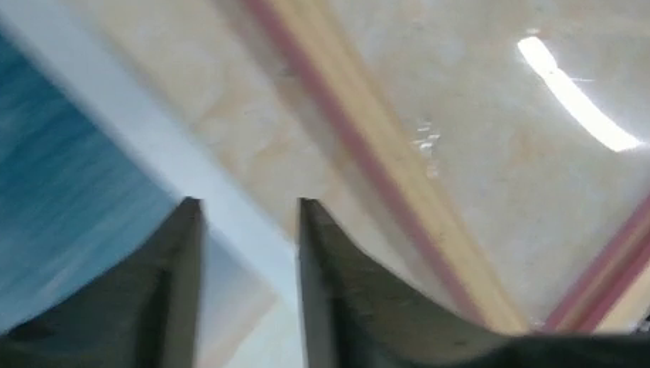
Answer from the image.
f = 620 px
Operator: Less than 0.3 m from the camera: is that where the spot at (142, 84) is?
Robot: yes
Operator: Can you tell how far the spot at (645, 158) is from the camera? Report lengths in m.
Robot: 0.356 m
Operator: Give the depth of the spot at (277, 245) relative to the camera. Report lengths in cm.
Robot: 23.9 cm
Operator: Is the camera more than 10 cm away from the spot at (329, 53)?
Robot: yes
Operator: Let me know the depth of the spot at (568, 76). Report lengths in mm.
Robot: 302 mm
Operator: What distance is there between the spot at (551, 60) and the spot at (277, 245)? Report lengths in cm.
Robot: 15.6 cm
